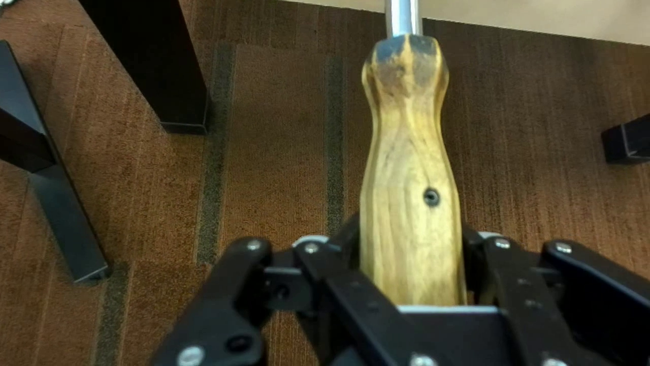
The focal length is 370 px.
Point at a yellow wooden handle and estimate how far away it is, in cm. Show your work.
Position in the image: (405, 218)
Edges: (364, 174), (450, 168)
Apparent span = sqrt((450 - 364)^2 + (174 - 168)^2) = 86 px
True span: about 3.2 cm
Distance = focal length * true span / apparent span = 370 * 3.2 / 86 = 13.8 cm
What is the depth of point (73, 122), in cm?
95.9
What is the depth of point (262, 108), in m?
1.05
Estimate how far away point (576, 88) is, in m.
1.22
